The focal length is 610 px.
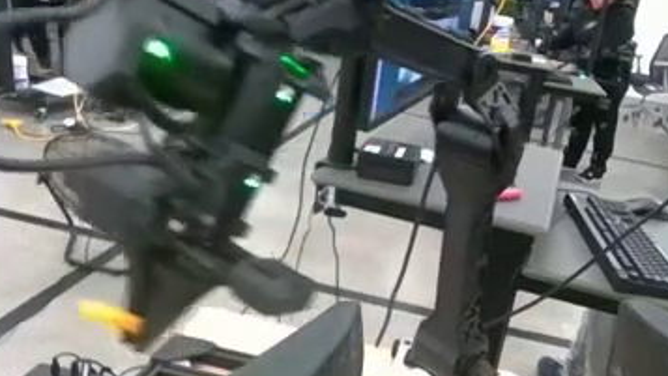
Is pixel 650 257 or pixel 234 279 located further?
pixel 650 257

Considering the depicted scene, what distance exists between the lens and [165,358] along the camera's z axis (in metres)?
0.823

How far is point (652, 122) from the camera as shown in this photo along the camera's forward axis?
16.038 ft

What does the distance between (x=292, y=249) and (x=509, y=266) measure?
2030 millimetres

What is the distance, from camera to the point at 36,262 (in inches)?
108.64

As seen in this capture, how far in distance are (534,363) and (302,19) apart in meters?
2.236

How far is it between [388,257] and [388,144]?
192.8 centimetres

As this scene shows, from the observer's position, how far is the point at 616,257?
3.663 ft

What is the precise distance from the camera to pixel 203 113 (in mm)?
368

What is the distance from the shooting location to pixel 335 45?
0.399 metres

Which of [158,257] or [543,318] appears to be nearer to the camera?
[158,257]

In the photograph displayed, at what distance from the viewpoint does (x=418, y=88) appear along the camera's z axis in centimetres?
135.2

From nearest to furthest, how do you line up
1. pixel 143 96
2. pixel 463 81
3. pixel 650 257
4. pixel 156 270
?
pixel 143 96 < pixel 156 270 < pixel 463 81 < pixel 650 257

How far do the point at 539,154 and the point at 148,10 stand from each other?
1.414 metres

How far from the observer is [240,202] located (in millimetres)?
388

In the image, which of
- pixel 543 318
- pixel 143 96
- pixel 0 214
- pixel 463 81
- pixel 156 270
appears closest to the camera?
pixel 143 96

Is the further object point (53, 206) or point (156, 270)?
point (53, 206)

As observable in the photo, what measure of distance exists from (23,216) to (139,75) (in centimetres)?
314.7

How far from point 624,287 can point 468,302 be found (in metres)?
0.561

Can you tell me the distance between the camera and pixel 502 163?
0.558 meters

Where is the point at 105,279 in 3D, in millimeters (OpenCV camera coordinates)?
(-945, 391, 2706)

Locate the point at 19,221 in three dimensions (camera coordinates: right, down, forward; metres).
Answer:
(-1.470, 0.166, 3.117)

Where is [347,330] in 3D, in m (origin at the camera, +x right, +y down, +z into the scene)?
(0.002, 0.022, 0.094)
